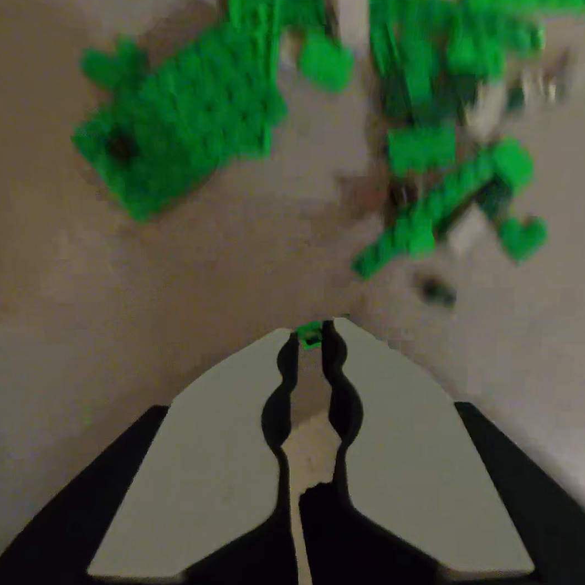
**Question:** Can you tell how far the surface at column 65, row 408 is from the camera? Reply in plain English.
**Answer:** It's about 18 cm away.

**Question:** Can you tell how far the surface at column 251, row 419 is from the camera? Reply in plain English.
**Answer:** It's about 9 cm away.

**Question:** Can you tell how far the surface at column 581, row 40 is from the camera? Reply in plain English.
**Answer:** It's about 17 cm away.

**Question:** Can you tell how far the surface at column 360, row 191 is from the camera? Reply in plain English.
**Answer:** It's about 18 cm away.

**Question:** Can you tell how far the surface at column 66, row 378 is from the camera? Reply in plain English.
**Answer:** It's about 18 cm away.

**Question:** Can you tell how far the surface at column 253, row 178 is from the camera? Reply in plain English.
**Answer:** It's about 17 cm away.

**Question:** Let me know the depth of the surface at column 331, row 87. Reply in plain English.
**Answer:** 17 cm or so.

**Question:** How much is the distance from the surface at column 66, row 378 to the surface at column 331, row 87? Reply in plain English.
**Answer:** About 15 cm.

